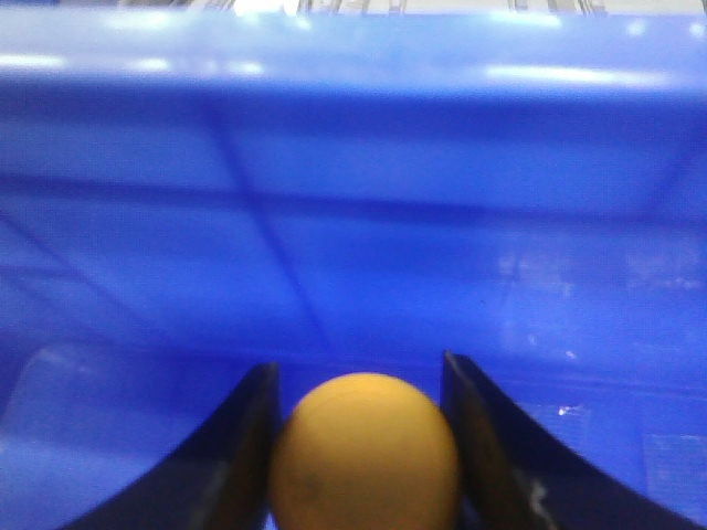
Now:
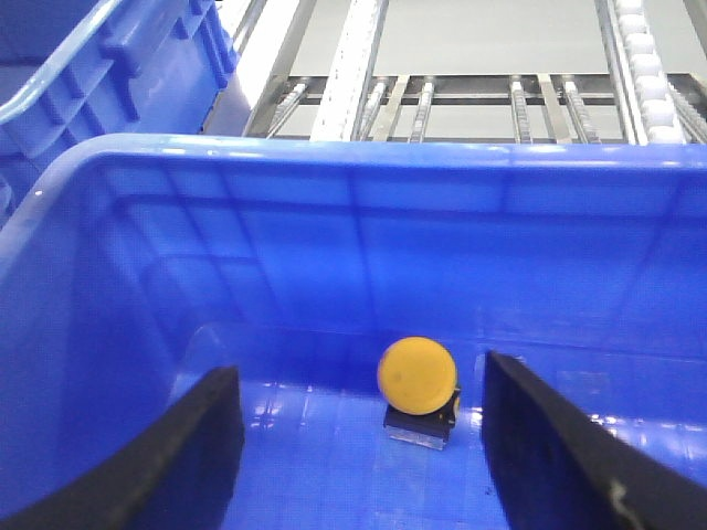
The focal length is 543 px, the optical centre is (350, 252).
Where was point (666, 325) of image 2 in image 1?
out of view
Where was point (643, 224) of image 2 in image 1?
out of view
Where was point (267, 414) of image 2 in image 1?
hidden
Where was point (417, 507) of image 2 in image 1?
out of view
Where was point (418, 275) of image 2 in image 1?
[407, 304]
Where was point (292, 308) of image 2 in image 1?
[180, 333]
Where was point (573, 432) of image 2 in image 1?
on the gripper
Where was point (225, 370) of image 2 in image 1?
on the gripper
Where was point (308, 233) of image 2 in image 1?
[160, 235]
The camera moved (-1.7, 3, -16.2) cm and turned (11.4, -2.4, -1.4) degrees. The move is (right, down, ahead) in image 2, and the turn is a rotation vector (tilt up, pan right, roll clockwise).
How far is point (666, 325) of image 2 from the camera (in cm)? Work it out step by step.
In image 1: out of view, so can't triangulate
Depth by eye ≈ 30.6 cm
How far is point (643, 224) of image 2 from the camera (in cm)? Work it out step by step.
In image 1: out of view, so can't triangulate
Depth by eye ≈ 24.7 cm
